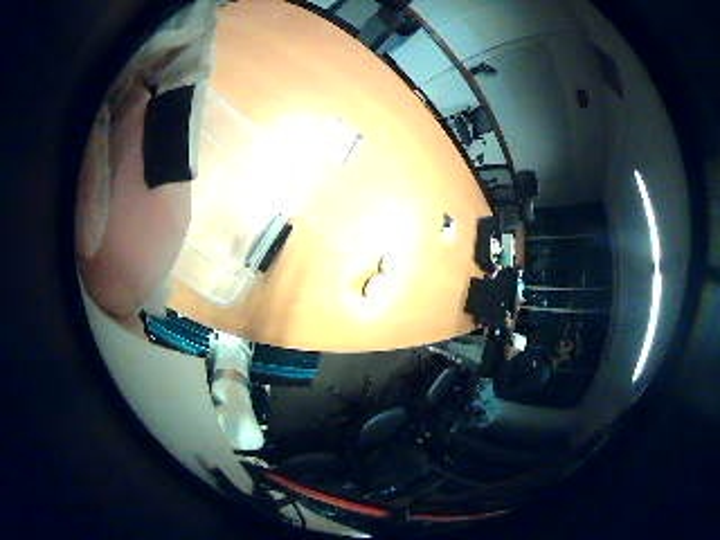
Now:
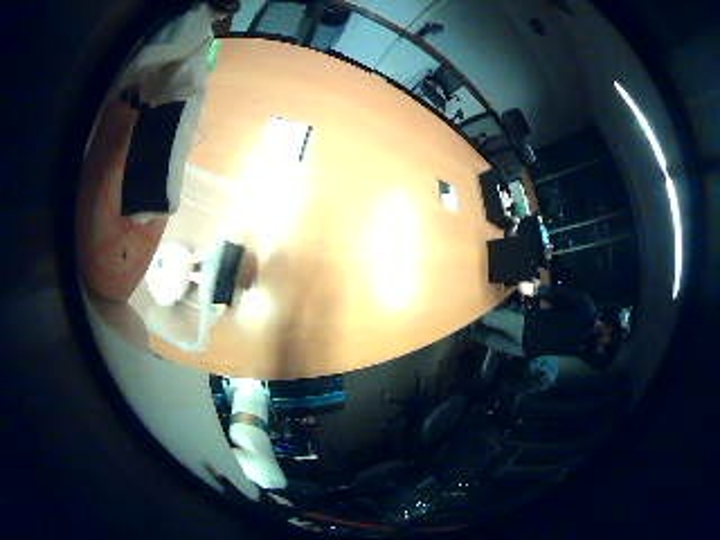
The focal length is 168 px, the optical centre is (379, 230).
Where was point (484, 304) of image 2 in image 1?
[452, 331]
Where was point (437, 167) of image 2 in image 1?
[447, 201]
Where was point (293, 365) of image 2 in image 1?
[283, 335]
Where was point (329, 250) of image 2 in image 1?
[344, 246]
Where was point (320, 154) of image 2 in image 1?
[359, 161]
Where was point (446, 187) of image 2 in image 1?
[449, 221]
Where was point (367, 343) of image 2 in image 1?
[349, 332]
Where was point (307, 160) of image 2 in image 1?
[348, 165]
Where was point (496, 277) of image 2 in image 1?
[469, 311]
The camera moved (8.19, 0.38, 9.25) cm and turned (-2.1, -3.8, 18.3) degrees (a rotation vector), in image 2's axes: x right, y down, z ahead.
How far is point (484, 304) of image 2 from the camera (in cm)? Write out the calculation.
Same point in image 1: (452, 331)
Lens distortion: too large to triangulate
Estimated depth ≈ 89.4 cm
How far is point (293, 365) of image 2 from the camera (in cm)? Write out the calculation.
Same point in image 1: (283, 335)
Lens distortion: too large to triangulate
Estimated depth ≈ 33.7 cm
